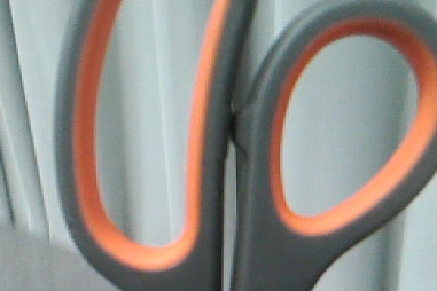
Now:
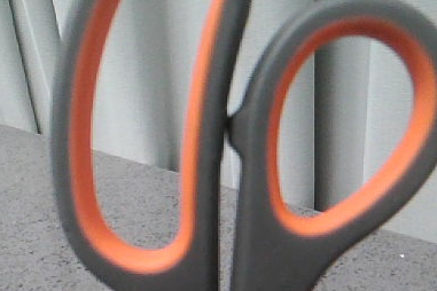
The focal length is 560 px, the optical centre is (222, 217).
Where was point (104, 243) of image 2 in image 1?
moved
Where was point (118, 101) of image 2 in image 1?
hidden
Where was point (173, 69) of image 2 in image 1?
[129, 183]
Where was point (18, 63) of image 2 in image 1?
out of view
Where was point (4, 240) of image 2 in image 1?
out of view
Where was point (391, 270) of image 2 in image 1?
out of view
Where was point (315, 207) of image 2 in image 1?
out of view
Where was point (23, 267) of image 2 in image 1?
out of view
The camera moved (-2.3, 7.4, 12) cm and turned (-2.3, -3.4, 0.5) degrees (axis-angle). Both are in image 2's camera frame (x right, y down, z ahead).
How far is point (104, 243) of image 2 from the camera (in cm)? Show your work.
Match in image 1: it moved, so can't triangulate
Depth ≈ 9.5 cm
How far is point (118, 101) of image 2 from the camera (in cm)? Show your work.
Match in image 1: hidden, so can't triangulate
Depth ≈ 53.1 cm
